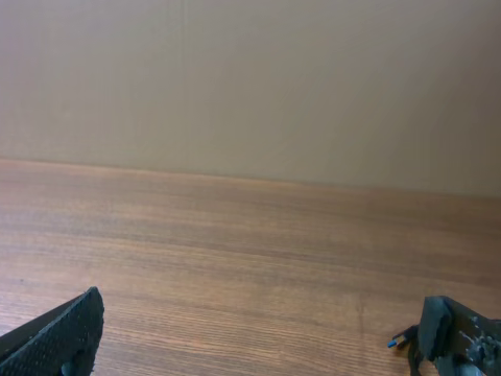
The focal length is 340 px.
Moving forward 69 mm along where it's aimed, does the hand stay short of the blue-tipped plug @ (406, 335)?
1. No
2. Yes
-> 2
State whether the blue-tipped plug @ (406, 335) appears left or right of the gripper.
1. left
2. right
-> 2
